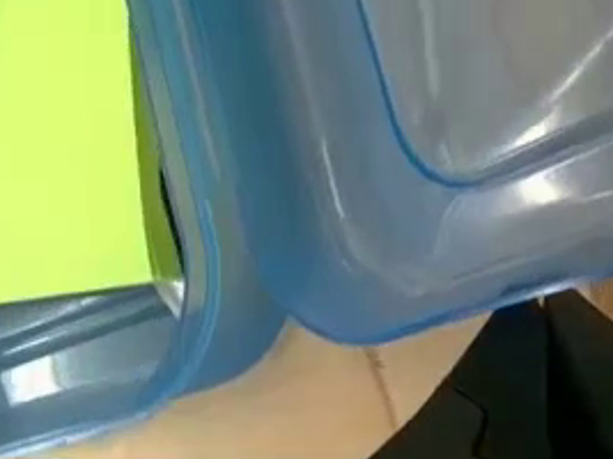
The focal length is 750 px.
Prompt: how far is it pixel (134, 274) to pixel (584, 14)
I need it in inches.
Response: About 3.8 in.

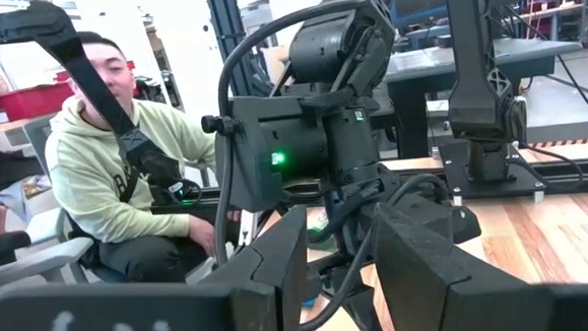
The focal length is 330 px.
Prompt: how far is it pixel (461, 236) to pixel (312, 57)
I need it in inches.
Response: About 8.0 in.

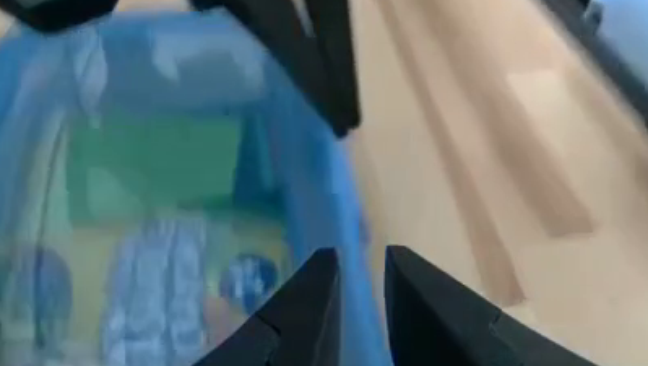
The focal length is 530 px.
Prompt: how far is it pixel (129, 143) to pixel (575, 124)
I need it in inches.
Response: About 8.6 in.

